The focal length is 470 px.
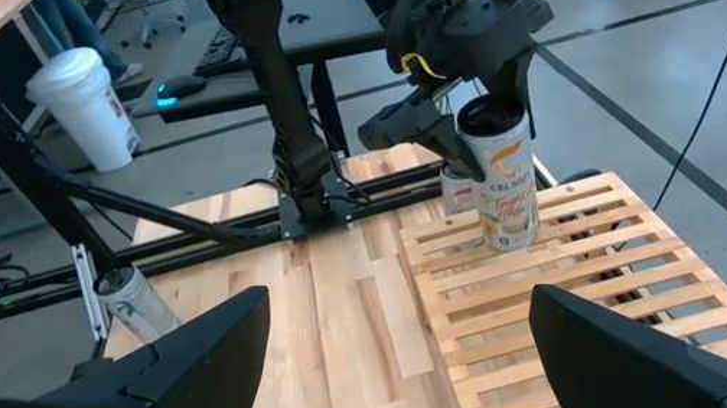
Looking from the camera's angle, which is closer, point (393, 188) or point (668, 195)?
point (393, 188)

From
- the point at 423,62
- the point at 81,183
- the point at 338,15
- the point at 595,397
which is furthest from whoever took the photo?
the point at 338,15

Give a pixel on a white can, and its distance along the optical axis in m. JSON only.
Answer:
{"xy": [501, 178], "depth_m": 0.401}

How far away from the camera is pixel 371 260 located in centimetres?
72.6

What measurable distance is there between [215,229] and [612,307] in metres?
0.588

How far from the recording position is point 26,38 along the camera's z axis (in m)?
3.054

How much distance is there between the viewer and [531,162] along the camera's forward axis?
403 mm

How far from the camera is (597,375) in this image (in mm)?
80

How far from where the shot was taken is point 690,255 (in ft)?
1.399

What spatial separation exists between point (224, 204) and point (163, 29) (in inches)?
169.99

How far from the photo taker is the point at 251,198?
90.6 cm

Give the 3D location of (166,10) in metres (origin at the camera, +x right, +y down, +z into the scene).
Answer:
(-1.984, -1.944, 4.716)

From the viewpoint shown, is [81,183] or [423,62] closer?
[423,62]

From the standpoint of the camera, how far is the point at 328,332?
2.103 ft

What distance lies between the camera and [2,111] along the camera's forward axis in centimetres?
59.9

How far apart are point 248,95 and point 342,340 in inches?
28.62

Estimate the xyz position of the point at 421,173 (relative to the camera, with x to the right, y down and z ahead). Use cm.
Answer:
(10.4, -5.3, 83.5)

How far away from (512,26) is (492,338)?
25.5cm
